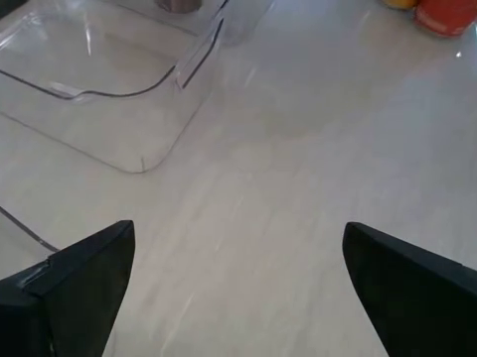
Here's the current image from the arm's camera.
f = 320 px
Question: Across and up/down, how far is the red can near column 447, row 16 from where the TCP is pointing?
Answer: right: 285 millimetres, up: 112 millimetres

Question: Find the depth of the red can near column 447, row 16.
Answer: 380 millimetres

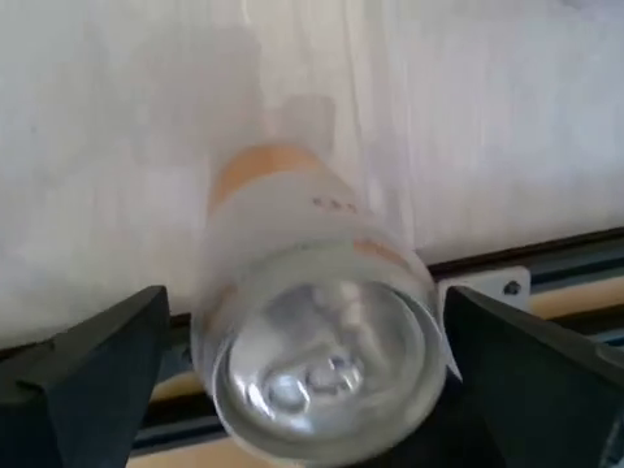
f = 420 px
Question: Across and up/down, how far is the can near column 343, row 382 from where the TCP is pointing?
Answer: right: 7 millimetres, down: 17 millimetres

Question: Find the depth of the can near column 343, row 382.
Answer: 106 millimetres

